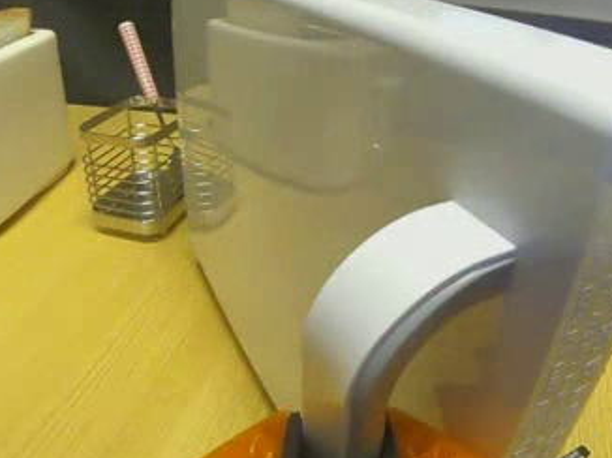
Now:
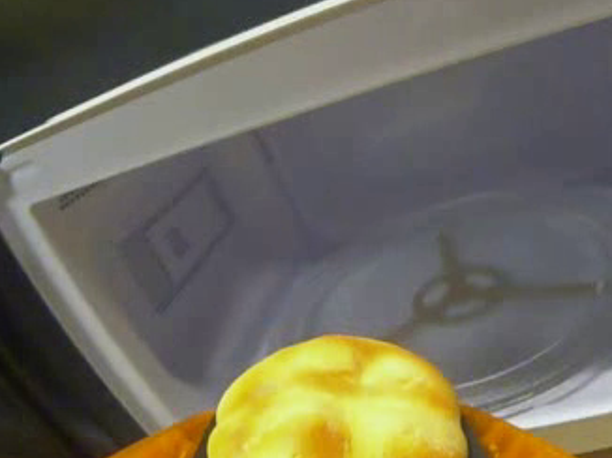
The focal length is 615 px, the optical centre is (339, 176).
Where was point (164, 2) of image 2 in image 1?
out of view
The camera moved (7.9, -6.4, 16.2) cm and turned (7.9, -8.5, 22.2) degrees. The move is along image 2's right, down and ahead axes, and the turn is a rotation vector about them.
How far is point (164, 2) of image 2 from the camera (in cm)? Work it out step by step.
Same point in image 1: out of view, so can't triangulate
Depth by eye ≈ 55.2 cm
